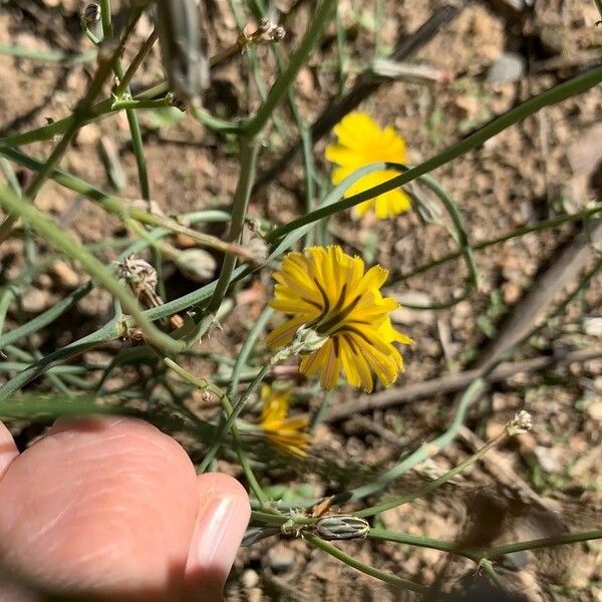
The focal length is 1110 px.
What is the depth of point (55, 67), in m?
0.228
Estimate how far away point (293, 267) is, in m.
0.157
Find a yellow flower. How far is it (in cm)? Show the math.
Location: (338, 316)
Endpoints: (292, 253), (388, 384)
Size in the image = sqrt((388 - 292)^2 + (384 - 253)^2) = 162 px
Actual size: about 2.3 cm
Depth = focal length * actual size / size in the image = 1110 * 2.3 / 162 = 15.8 cm
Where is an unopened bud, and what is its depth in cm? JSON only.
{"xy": [341, 527], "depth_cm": 14.9}
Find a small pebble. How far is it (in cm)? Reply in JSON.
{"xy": [507, 68], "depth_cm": 24.6}
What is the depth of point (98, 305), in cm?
22.2
